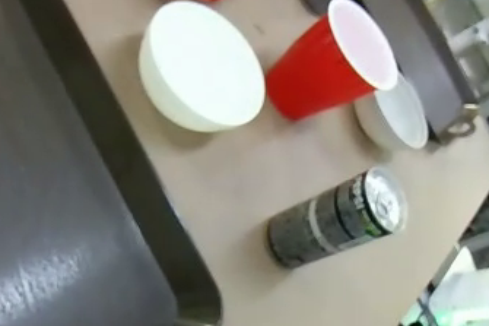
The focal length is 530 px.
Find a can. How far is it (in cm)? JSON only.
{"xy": [359, 212], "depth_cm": 37.1}
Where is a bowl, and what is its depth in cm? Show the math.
Location: (200, 66)
Opposite edges: (150, 22), (248, 121)
Size in the image = sqrt((248 - 150)**2 + (121 - 22)**2) = 139 px
True size ~ 10.8 cm
Distance = focal length * true size / size in the image = 530 * 10.8 / 139 = 41.2 cm
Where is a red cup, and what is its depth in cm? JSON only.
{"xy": [339, 62], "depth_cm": 43.7}
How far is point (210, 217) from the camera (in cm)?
42.4
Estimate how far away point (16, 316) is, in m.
0.303
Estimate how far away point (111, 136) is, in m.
0.370
